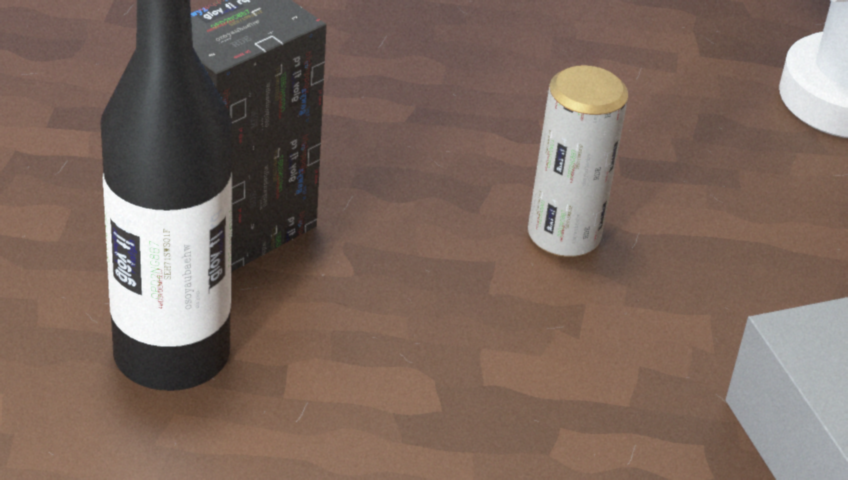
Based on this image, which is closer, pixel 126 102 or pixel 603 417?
pixel 126 102

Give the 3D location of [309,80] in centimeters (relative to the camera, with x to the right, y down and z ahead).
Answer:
(-7.5, -10.5, 115.5)

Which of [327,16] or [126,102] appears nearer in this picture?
[126,102]

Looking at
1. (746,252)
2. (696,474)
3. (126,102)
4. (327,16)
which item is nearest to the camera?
(126,102)

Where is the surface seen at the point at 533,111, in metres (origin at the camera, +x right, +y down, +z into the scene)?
(0.086, -0.101, 1.375)

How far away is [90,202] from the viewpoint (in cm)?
125.1

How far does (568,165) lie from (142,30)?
1.118 ft

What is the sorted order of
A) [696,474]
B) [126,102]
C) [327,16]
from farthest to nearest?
[327,16]
[696,474]
[126,102]

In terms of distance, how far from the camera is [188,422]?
43.27 inches

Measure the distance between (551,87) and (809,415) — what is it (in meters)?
0.283

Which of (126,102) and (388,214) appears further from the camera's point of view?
(388,214)

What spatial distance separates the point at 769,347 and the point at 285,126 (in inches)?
13.60

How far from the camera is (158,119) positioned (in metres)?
0.989

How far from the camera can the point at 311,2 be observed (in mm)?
1466

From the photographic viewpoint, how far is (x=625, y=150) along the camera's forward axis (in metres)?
1.346

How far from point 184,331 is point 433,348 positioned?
17.4 cm

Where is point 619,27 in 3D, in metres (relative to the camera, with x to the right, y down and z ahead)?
(0.164, -0.178, 1.474)

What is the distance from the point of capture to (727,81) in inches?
56.15

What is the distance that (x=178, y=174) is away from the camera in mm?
1005

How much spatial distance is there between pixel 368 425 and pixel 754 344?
247 millimetres

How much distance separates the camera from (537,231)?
1.240 meters

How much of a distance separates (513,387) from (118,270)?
0.267 meters

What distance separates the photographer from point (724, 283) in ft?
4.062
